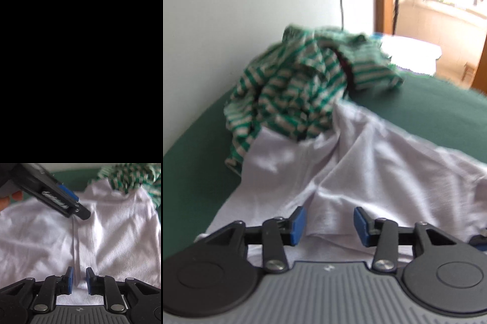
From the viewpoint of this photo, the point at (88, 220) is 24cm away.
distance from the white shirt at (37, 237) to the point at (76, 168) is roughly 45cm
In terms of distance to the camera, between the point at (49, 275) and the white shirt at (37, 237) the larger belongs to the white shirt at (37, 237).
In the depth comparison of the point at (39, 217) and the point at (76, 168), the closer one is the point at (39, 217).
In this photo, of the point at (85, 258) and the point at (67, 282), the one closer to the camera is the point at (67, 282).
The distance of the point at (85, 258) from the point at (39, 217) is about 14cm.
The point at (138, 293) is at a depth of 7cm.
